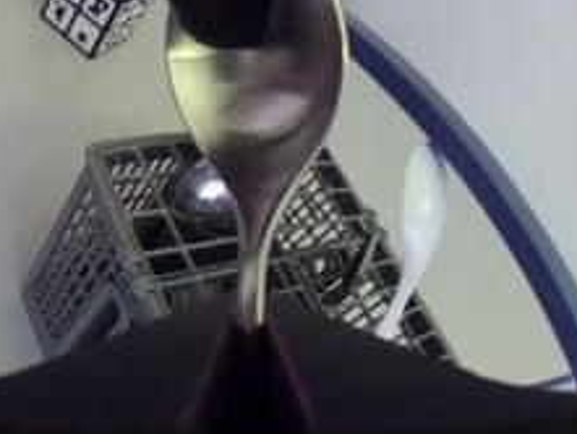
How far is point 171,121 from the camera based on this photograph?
1.495 ft

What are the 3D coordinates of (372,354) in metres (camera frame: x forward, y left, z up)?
(0.070, -0.010, -0.017)

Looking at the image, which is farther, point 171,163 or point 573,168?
point 573,168

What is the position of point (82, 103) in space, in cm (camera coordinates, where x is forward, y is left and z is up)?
(40.8, 15.0, 8.1)

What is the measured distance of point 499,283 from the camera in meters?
0.620

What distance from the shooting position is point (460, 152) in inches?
7.53

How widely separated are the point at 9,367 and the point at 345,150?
1.317 feet

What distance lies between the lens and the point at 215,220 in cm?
23.4

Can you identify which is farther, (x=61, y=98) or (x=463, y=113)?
(x=463, y=113)

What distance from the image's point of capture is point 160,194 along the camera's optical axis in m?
0.237

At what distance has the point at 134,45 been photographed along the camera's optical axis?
0.483m

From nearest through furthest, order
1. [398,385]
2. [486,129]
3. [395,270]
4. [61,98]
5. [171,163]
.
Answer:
1. [398,385]
2. [171,163]
3. [395,270]
4. [61,98]
5. [486,129]

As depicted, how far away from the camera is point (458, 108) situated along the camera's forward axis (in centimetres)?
74.2

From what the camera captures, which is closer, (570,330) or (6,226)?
(570,330)

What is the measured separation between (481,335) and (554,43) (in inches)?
14.23

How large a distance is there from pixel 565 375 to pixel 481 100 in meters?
0.352

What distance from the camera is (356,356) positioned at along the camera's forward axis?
0.227 ft

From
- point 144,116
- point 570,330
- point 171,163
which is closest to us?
point 570,330

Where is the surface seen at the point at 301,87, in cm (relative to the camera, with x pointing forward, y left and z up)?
(9.3, -0.2, 2.0)

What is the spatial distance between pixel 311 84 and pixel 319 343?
0.134 feet

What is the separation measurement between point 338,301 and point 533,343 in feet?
1.386

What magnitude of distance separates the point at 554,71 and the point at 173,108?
18.18 inches

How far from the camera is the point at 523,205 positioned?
189mm
